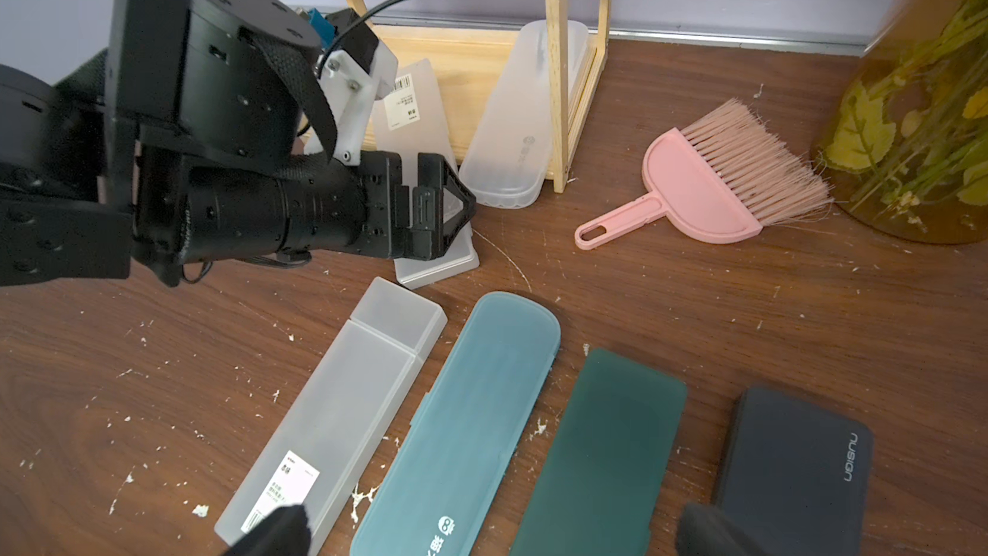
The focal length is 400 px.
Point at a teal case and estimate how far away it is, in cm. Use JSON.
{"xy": [417, 532], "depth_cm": 27.1}
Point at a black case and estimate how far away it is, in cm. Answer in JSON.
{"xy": [789, 492], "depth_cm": 23.6}
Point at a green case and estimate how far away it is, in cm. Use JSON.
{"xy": [579, 547], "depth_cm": 24.6}
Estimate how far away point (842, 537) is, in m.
0.222
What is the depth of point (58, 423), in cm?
39.0
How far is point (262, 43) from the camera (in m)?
0.171
